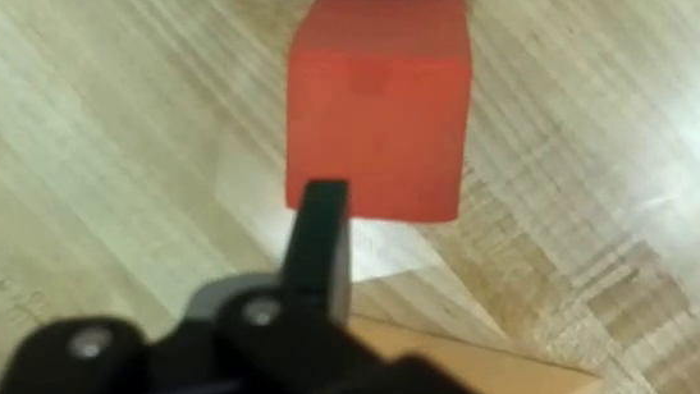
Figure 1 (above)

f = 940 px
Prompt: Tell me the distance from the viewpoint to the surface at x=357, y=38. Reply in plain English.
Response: About 19.3 centimetres from the camera.

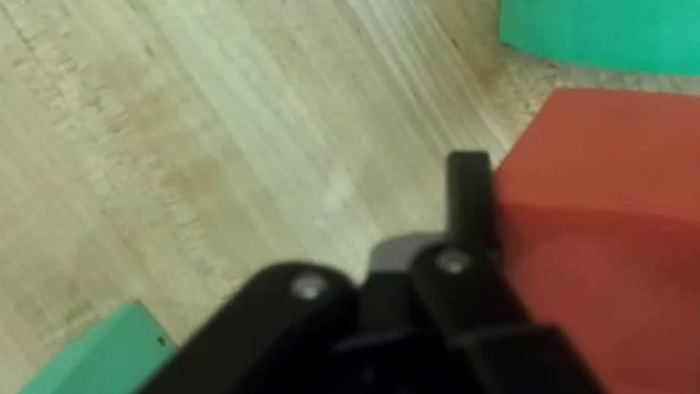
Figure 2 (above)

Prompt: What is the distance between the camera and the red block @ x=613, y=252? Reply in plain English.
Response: Maybe 15.2 centimetres.

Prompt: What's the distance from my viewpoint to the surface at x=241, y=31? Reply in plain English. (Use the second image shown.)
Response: 30.4 centimetres from the camera.

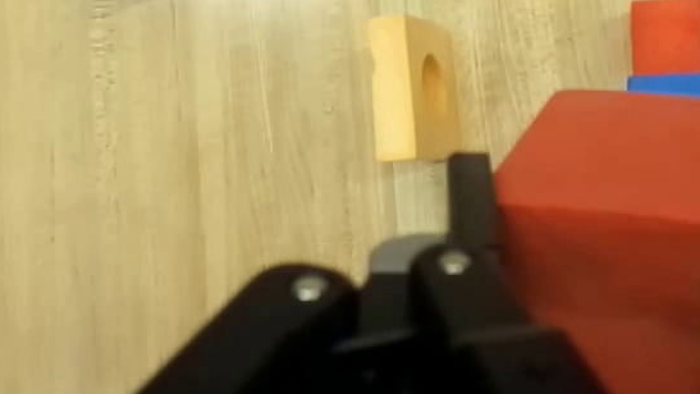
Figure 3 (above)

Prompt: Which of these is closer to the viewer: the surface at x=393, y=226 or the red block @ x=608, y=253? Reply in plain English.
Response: The red block @ x=608, y=253 sits closer.

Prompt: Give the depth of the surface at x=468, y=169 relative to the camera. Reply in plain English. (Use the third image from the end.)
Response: 27.6 centimetres or so.

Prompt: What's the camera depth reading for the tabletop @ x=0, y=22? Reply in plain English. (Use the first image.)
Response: It's 27.1 centimetres away.

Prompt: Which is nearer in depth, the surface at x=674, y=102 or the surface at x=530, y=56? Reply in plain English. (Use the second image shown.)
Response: Going with the surface at x=674, y=102.

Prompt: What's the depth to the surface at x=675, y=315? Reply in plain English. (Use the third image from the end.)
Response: Approximately 28.9 centimetres.

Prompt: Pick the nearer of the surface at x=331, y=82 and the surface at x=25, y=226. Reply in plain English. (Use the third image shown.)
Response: Closer: the surface at x=331, y=82

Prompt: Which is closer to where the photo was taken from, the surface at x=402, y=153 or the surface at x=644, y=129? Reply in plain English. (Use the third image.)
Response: The surface at x=644, y=129 is in front.

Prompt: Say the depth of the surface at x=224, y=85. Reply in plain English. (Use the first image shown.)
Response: It's about 27.2 centimetres away.

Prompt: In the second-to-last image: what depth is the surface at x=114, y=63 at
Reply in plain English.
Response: I'd estimate 31.6 centimetres.

